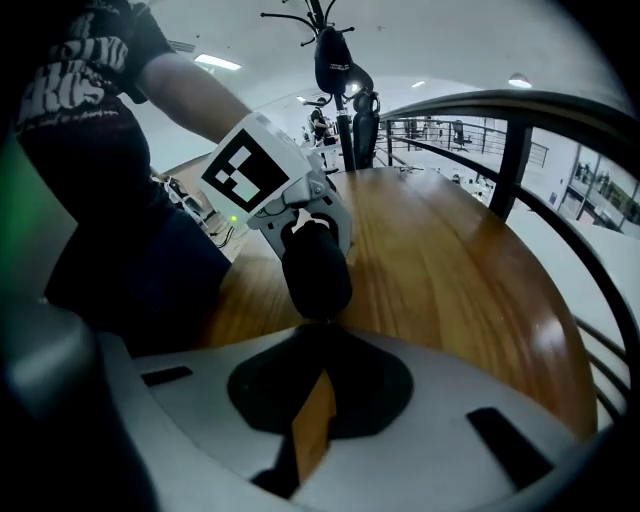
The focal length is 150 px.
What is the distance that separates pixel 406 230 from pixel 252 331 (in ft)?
1.008

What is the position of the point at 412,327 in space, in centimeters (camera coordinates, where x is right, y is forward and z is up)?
(10.0, 14.6, -8.7)

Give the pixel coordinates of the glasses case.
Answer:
(317,279)

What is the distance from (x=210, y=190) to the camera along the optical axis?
105 mm

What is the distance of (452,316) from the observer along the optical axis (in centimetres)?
13.9

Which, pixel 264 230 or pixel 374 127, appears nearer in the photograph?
pixel 264 230

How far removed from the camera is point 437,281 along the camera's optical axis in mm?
177

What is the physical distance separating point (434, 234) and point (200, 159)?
443.0cm

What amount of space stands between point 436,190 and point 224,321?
58.0 cm

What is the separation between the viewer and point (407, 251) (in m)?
0.229

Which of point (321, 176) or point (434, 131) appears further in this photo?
point (434, 131)

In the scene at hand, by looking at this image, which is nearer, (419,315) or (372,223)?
(419,315)

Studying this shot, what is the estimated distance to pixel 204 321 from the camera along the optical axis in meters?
0.206

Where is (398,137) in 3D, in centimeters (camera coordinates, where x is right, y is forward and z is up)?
(64.7, 105.7, 98.9)

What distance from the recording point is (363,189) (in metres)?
0.446

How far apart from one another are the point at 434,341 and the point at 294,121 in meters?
5.267

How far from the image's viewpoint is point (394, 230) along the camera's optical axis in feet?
0.897

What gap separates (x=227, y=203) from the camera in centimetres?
11.8
